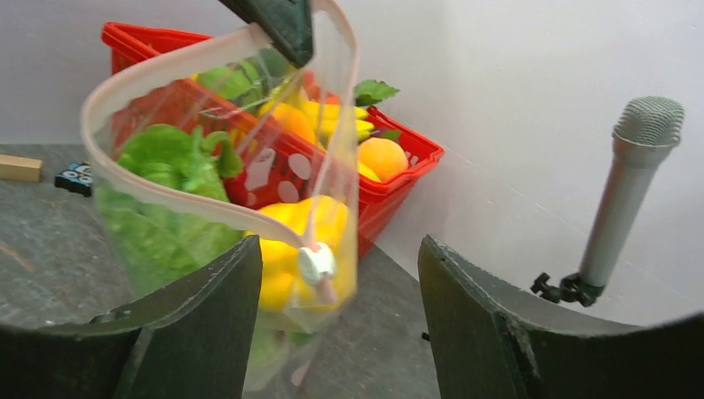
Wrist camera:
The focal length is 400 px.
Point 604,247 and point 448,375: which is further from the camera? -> point 604,247
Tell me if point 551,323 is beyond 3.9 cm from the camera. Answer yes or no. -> yes
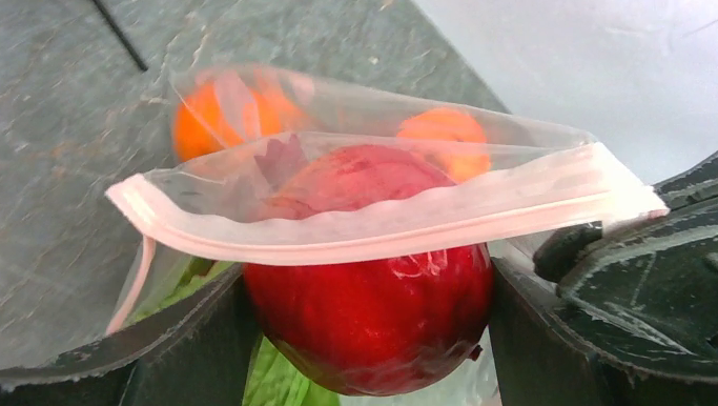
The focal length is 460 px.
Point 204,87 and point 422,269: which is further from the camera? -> point 204,87
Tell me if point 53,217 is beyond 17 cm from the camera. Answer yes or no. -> yes
